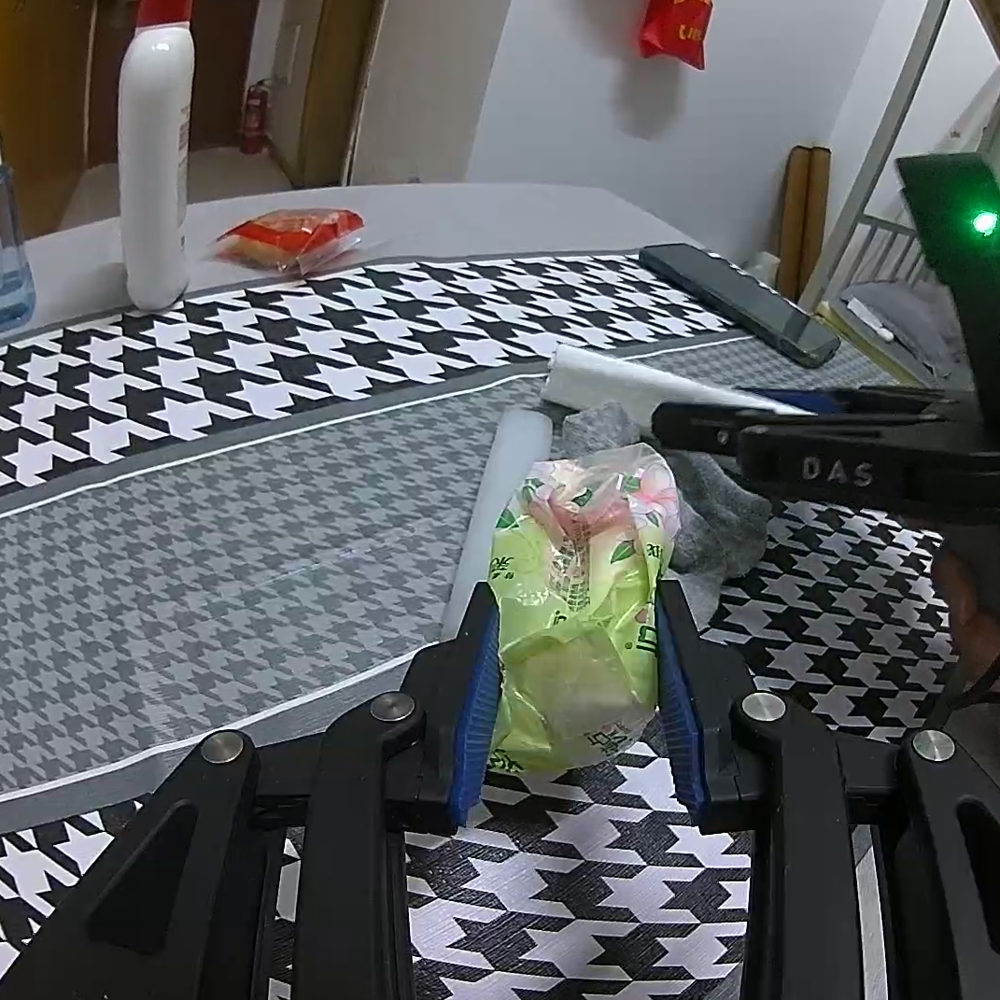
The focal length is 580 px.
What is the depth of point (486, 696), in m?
0.090
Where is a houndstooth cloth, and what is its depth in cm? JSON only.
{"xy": [292, 360], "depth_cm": 23.6}
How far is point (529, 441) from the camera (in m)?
0.220
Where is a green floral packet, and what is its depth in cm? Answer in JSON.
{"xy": [582, 612], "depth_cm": 10.6}
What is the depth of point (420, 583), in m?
0.172
